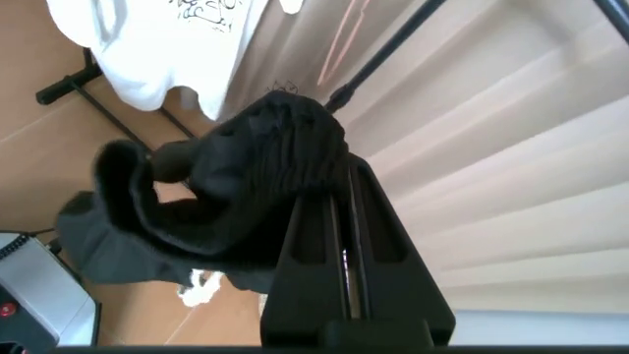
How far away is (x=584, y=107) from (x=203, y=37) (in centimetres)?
83.1

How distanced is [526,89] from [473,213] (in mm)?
421

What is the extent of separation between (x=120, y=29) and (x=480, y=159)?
848 millimetres

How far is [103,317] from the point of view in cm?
96.4

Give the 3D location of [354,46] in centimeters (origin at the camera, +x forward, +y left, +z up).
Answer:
(78.6, -10.0, 32.2)

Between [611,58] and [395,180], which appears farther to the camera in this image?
[395,180]

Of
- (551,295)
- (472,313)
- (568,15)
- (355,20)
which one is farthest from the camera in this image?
(472,313)

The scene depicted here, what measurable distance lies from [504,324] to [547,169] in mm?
693

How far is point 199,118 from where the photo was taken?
4.373 ft

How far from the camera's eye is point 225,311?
1144 millimetres

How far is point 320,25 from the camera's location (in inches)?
30.90

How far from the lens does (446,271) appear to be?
1.225 metres

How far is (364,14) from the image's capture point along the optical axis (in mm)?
730

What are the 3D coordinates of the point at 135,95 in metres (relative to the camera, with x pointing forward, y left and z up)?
(0.882, 0.499, 0.226)

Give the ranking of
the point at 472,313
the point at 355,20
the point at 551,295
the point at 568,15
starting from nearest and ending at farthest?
the point at 568,15 → the point at 355,20 → the point at 551,295 → the point at 472,313

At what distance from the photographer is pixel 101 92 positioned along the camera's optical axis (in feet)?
3.854

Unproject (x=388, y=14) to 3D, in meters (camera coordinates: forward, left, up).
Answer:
(0.675, -0.160, 0.347)

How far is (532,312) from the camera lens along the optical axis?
106.3 centimetres

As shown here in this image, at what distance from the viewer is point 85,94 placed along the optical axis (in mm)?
1146

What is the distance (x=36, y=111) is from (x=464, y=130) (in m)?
1.340

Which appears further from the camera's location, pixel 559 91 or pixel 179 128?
pixel 179 128

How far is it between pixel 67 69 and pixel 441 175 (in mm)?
1345

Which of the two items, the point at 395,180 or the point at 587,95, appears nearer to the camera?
the point at 587,95
